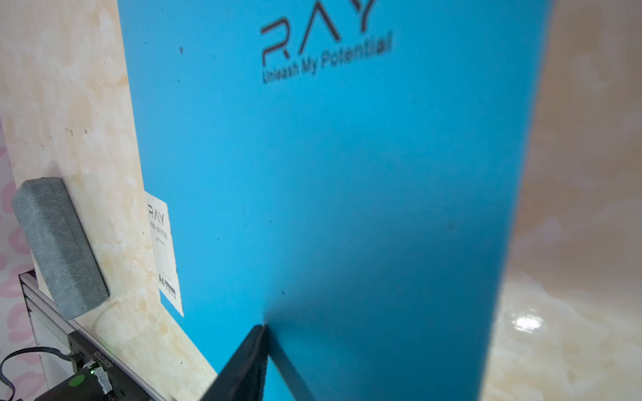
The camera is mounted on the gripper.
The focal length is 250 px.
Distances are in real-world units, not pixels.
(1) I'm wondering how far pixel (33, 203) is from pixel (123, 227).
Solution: 0.124 m
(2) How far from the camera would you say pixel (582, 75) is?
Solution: 0.088 m
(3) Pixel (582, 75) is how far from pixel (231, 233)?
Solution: 0.142 m
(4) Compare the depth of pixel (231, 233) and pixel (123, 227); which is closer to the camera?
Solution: pixel (231, 233)
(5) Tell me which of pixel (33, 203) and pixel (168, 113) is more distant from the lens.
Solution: pixel (33, 203)
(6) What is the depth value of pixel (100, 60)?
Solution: 0.230 m
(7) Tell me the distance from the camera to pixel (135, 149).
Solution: 0.231 m
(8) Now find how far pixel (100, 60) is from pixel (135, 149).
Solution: 0.083 m
